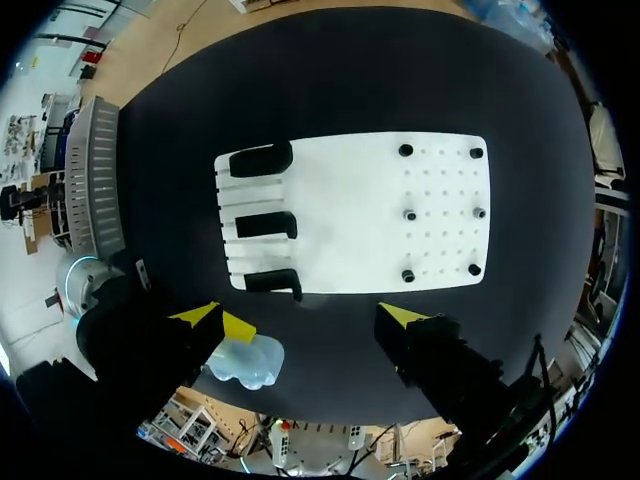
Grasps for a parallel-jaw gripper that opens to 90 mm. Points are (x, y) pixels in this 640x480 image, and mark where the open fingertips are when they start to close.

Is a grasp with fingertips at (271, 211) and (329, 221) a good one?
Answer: Yes

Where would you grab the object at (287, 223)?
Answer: [[282, 220], [316, 222]]

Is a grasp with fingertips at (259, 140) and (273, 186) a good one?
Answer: Yes

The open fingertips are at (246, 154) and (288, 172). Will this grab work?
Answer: No

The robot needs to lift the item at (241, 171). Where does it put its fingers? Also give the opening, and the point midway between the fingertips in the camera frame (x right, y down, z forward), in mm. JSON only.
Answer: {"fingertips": [[266, 139], [267, 188]], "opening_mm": 48, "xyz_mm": [-38, -67, 192]}

